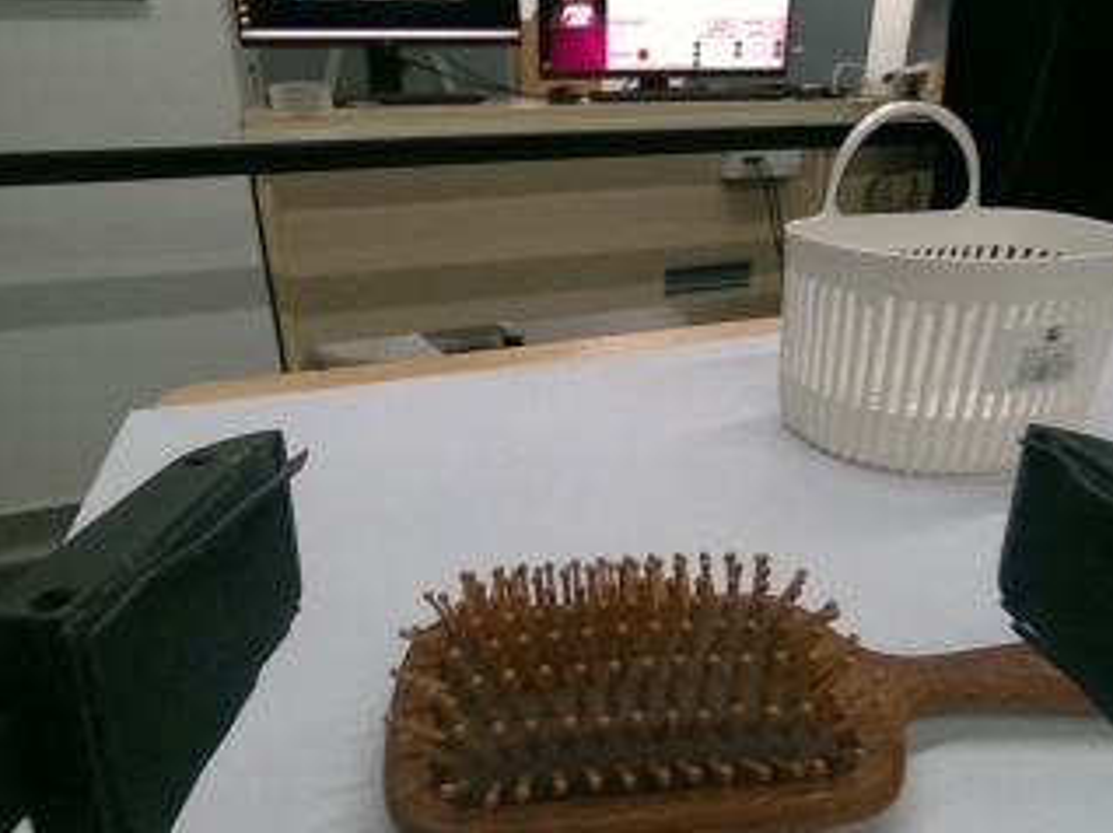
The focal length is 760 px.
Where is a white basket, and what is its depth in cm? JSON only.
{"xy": [950, 306], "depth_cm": 30.9}
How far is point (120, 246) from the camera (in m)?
1.28
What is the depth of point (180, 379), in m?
1.39
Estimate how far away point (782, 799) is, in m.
0.18
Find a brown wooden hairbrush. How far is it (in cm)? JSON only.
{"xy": [624, 698], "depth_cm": 19.9}
